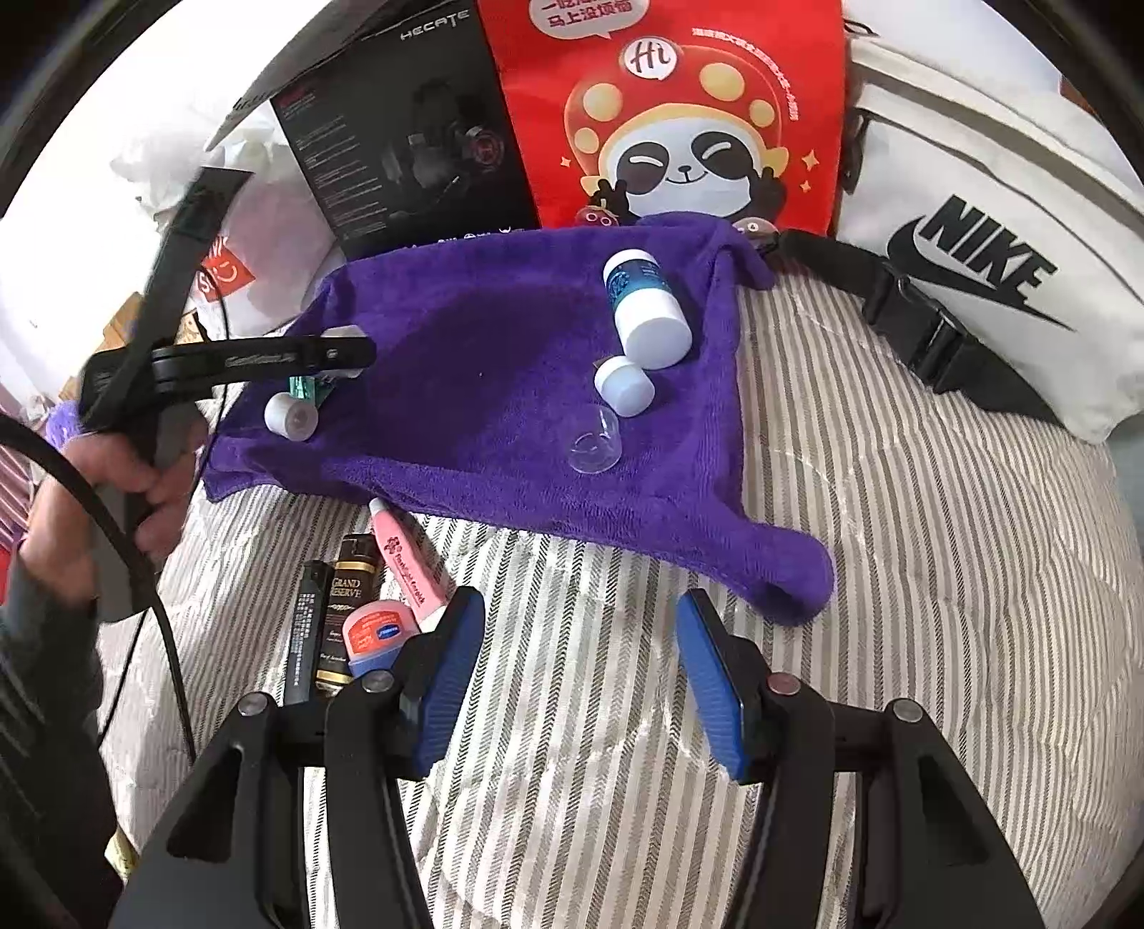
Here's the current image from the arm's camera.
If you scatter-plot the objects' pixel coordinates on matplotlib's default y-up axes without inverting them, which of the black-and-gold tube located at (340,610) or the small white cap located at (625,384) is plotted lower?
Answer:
the small white cap
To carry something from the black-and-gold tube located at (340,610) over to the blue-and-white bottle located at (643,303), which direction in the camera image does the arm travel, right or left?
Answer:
right
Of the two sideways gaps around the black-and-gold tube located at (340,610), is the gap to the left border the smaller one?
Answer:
yes
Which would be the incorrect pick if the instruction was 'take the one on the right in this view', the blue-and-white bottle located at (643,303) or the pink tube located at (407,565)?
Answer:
the pink tube
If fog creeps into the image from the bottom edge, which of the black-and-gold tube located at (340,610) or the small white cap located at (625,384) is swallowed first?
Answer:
the black-and-gold tube
